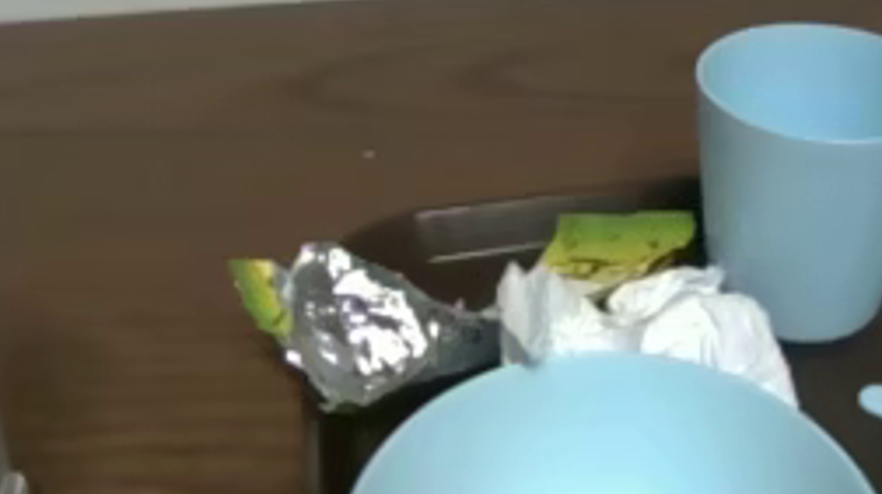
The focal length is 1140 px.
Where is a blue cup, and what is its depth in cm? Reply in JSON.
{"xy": [824, 103], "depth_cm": 36.8}
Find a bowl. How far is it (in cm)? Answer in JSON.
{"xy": [589, 439], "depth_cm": 28.5}
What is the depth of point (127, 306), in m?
0.385
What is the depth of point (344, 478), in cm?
31.4
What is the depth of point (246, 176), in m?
0.455
